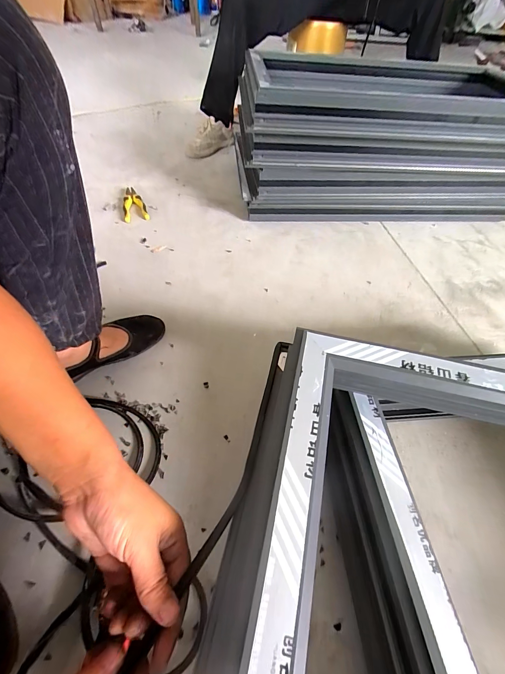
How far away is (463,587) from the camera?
0.36 metres

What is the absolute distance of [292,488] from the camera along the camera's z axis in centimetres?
23.2

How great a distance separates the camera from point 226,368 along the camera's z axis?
0.60 m

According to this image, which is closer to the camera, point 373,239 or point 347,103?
point 347,103

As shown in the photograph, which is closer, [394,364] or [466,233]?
[394,364]

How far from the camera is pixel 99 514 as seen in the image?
22.0 centimetres

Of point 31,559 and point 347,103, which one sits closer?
point 31,559

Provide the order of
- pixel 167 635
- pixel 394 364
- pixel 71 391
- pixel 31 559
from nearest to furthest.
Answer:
pixel 167 635 → pixel 71 391 → pixel 394 364 → pixel 31 559

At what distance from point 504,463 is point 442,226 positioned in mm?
775

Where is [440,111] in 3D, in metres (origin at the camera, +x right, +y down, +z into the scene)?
(0.455, -0.539, 0.728)

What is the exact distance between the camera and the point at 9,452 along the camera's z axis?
478 mm

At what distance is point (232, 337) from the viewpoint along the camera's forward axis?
0.66 metres

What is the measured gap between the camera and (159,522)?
236 millimetres

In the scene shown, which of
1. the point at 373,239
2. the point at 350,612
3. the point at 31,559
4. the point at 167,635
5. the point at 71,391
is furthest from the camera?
the point at 373,239

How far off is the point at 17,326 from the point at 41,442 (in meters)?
0.10

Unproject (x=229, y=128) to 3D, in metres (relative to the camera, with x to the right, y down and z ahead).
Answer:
(-0.086, -0.835, 1.249)

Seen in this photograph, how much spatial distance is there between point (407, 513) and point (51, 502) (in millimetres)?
472

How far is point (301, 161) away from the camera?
810 mm

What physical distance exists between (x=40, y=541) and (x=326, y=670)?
0.40m

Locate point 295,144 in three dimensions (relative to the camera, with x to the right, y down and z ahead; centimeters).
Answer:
(11.2, -48.8, 78.1)

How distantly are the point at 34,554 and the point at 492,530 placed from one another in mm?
640

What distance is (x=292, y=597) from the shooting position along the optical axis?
0.614ft

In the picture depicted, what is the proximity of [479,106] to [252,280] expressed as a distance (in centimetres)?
68.1
